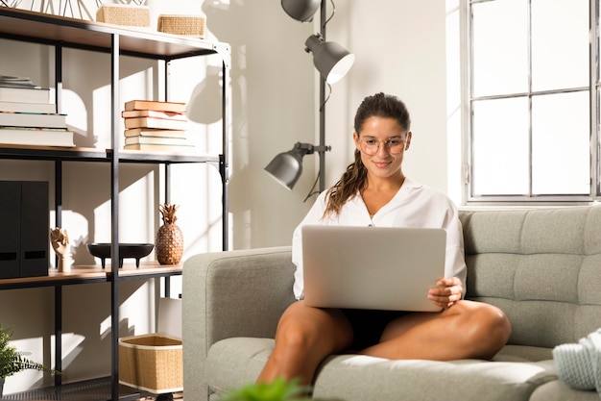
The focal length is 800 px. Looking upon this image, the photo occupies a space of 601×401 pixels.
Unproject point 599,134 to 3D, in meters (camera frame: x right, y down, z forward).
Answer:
(1.29, -0.29, 3.44)

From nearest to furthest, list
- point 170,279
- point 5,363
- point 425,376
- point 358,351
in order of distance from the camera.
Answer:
point 425,376 < point 358,351 < point 5,363 < point 170,279

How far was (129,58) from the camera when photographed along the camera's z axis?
11.6 ft

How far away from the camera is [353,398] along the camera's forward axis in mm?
1962

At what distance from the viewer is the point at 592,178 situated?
3441 millimetres

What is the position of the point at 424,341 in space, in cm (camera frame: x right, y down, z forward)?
(32, 37, 206)

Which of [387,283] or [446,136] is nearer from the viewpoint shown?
[387,283]

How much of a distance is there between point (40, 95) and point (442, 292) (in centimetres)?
166

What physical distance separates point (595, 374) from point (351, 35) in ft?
9.21

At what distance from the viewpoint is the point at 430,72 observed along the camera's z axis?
3820mm

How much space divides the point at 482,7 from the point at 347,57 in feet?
2.40

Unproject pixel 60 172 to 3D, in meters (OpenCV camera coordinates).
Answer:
(-0.97, -0.11, 3.21)

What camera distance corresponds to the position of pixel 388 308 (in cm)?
210

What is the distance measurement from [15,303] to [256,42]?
5.80 feet

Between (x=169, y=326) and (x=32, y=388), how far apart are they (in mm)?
599

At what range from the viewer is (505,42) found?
3754 mm

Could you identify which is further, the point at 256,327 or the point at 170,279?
the point at 170,279

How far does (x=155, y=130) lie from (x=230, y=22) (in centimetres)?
95

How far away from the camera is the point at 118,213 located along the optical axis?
325 cm

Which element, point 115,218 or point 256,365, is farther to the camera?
point 115,218

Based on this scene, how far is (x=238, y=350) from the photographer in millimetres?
2240

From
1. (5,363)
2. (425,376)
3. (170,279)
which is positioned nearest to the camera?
(425,376)

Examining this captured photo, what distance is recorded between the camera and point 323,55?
12.1 feet
